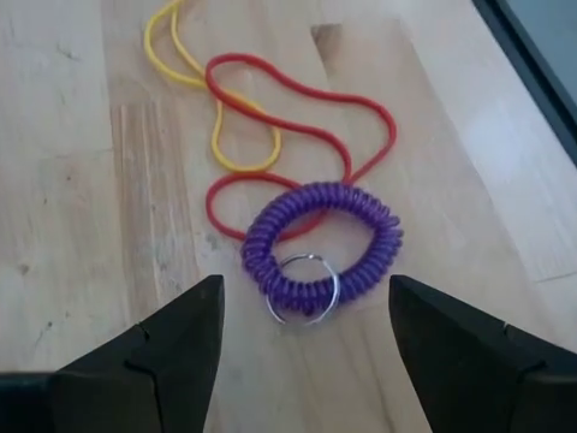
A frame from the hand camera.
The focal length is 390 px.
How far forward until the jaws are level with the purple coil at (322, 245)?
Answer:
~0.033 metres
